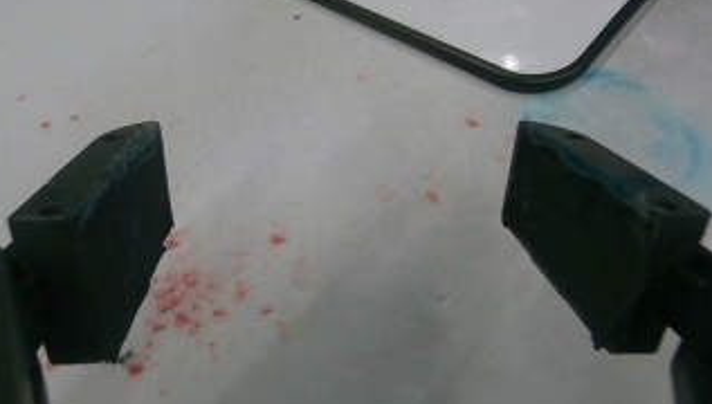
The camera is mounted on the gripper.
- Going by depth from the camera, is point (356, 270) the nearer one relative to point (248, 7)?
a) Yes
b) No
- a) Yes
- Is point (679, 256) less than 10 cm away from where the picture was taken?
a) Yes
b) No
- a) Yes
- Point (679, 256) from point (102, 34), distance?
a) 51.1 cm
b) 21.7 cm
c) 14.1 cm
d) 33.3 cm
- b) 21.7 cm
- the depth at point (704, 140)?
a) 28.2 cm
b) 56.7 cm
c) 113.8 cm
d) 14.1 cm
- d) 14.1 cm
